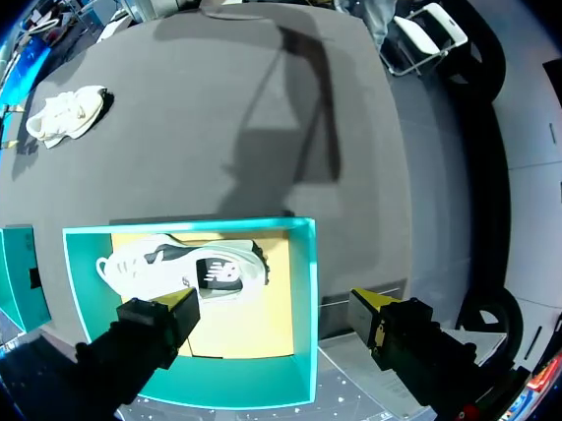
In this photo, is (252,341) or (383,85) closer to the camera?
(252,341)

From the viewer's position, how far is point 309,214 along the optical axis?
374 mm

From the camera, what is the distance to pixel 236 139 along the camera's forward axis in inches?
14.15

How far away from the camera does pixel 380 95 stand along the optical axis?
0.407m

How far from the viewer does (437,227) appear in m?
1.281

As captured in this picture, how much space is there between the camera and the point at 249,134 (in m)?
0.363

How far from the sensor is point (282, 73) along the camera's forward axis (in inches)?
14.75

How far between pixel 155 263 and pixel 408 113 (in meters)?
1.773

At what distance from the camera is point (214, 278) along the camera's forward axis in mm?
296

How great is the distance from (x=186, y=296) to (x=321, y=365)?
0.434m

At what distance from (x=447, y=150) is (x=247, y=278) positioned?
6.311 ft

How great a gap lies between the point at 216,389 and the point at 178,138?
461 millimetres

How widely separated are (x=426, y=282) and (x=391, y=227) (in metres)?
1.351

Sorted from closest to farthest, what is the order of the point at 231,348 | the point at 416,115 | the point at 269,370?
1. the point at 269,370
2. the point at 231,348
3. the point at 416,115

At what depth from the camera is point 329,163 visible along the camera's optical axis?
1.254 feet

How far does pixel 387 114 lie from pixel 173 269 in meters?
0.523

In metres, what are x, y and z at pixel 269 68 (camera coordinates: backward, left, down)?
(-0.371, 0.026, -0.305)

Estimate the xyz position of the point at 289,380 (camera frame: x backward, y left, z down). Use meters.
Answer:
(-0.278, -0.015, 0.299)

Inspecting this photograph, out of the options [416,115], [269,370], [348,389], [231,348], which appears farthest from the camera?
[416,115]

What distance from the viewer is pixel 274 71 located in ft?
1.221

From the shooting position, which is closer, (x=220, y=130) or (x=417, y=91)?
(x=220, y=130)

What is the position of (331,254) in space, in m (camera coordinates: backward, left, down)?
(-0.378, -0.094, 0.082)

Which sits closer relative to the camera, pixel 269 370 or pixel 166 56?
pixel 269 370
